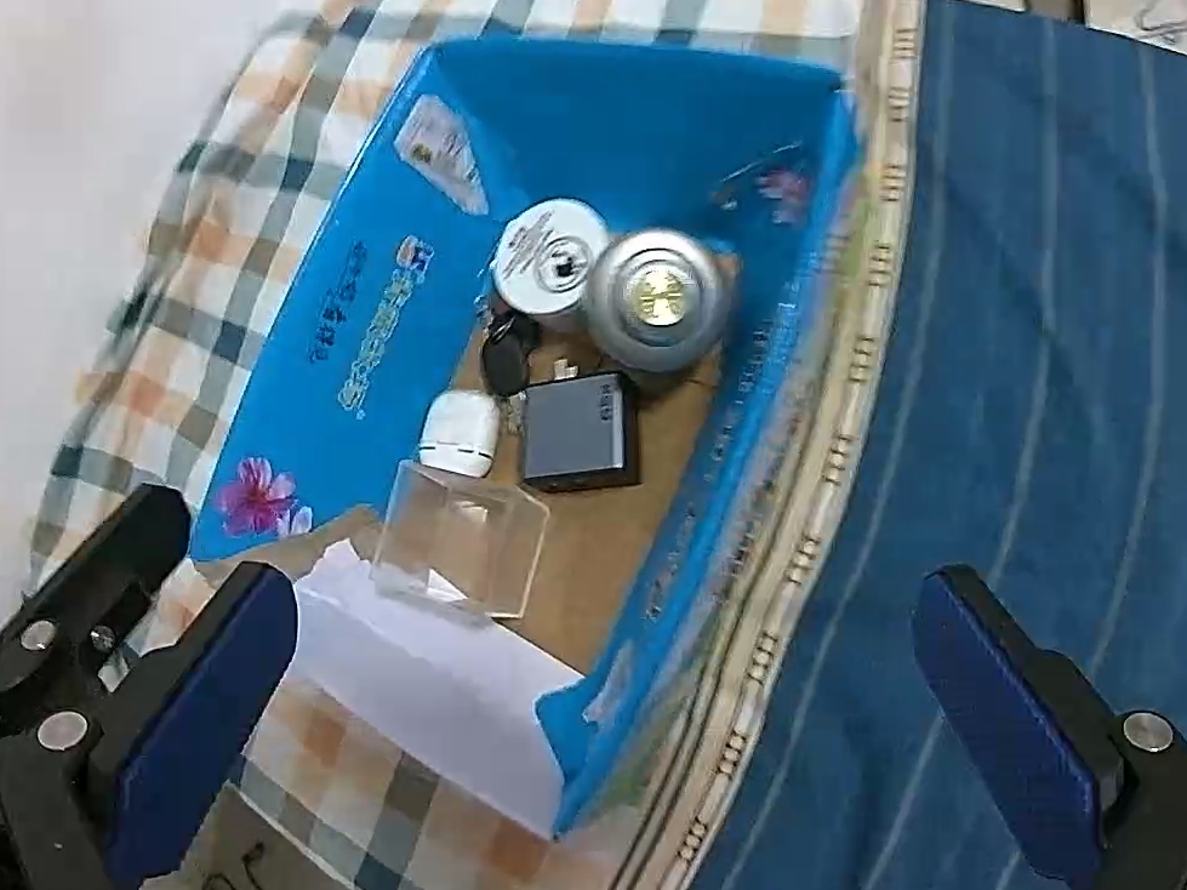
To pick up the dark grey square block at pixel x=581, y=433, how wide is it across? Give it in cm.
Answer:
6.3 cm.
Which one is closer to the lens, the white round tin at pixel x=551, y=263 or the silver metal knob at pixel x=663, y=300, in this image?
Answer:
The silver metal knob.
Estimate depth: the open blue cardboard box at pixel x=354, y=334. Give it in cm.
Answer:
39.6 cm.
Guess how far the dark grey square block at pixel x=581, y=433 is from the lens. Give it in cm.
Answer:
36.8 cm.
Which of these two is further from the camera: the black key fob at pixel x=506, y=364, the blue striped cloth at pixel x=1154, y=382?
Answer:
The black key fob.
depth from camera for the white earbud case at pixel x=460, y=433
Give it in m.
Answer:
0.402 m.
